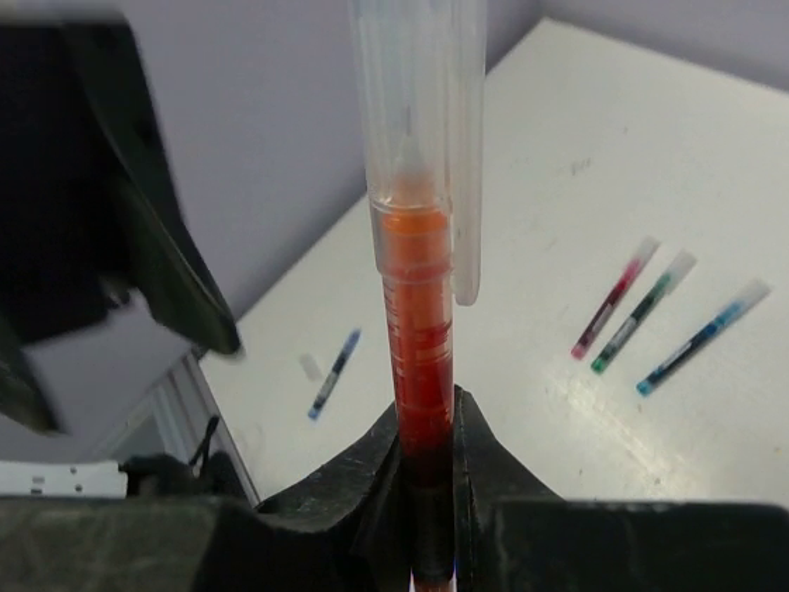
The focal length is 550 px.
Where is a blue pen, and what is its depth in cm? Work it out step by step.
Pixel: (755, 291)
Edge pixels: (639, 390), (764, 284)
Size in pixels = sqrt((764 - 639)^2 + (390 - 284)^2) = 164 px
Physical size: about 14.2 cm
Distance = focal length * physical size / size in pixels = 550 * 14.2 / 164 = 47.6 cm
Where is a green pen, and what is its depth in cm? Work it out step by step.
Pixel: (684, 260)
Edge pixels: (594, 371), (690, 254)
Size in pixels = sqrt((690 - 594)^2 + (371 - 254)^2) = 151 px
Physical size: about 14.5 cm
Distance = focal length * physical size / size in pixels = 550 * 14.5 / 151 = 52.8 cm
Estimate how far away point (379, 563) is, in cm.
7.8
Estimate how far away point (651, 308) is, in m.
0.52
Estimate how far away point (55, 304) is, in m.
0.19
